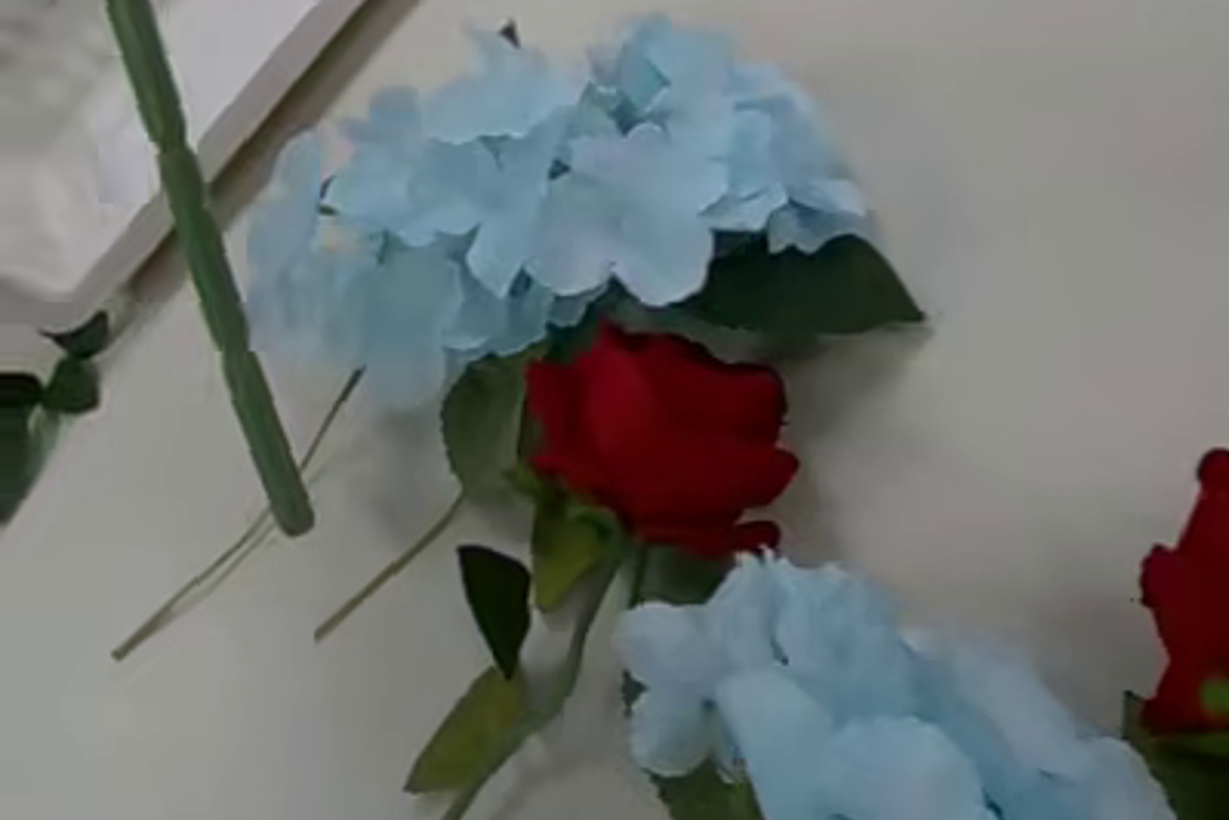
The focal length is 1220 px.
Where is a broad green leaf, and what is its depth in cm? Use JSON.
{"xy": [494, 593], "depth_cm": 39.1}
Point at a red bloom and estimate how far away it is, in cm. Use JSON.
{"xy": [676, 442], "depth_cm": 35.9}
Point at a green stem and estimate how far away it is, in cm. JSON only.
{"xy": [568, 676], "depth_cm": 41.5}
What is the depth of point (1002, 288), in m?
0.399
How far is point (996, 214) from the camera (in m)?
0.413
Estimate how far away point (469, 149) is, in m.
0.401
